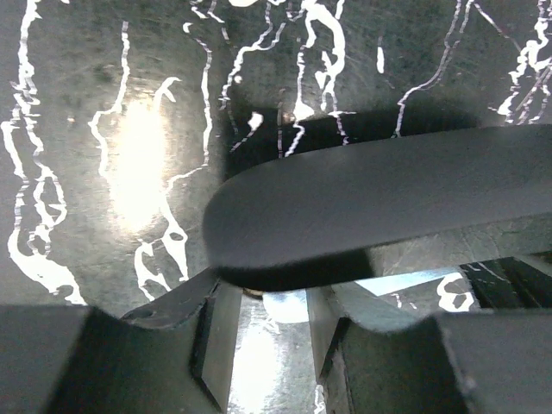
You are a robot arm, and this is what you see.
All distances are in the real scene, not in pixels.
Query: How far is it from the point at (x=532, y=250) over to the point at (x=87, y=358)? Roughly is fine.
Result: Looks like 0.09 metres.
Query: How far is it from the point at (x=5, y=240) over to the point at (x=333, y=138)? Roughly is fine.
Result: Looks like 0.16 metres.
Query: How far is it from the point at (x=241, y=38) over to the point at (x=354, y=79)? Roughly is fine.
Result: Looks like 0.05 metres.
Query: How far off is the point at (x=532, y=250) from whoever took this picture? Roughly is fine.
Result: Maybe 0.08 metres.
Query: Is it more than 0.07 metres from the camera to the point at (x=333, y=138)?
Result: yes
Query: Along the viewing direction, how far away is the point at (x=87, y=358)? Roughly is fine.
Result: That's 0.04 metres.
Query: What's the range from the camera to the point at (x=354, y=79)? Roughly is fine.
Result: Looks like 0.15 metres.
